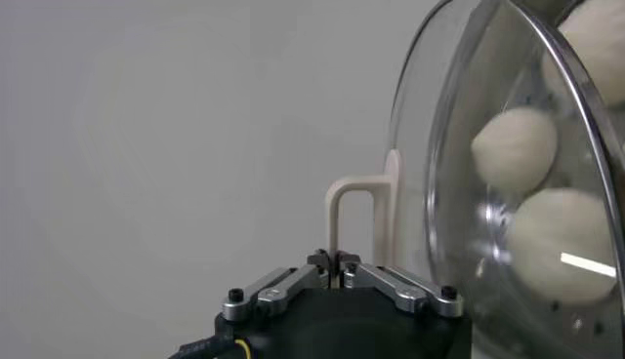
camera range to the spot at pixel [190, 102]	520 mm.
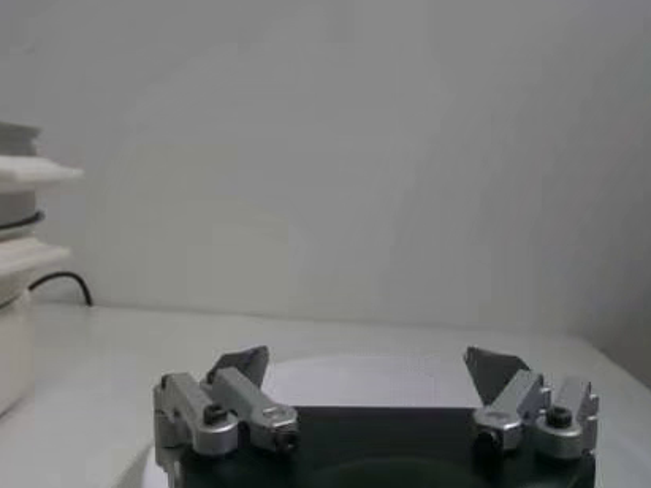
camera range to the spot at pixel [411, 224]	664 mm.
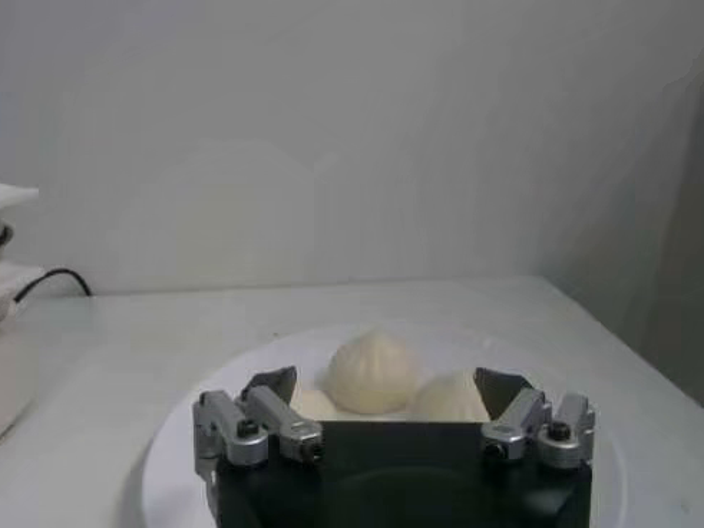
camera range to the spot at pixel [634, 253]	649 mm.
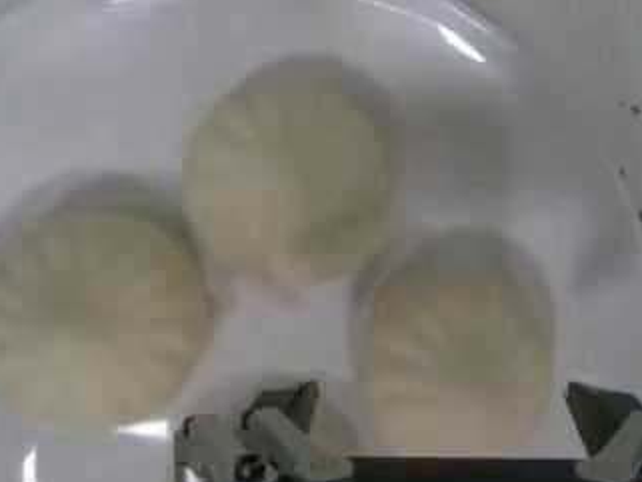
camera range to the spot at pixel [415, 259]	272 mm.
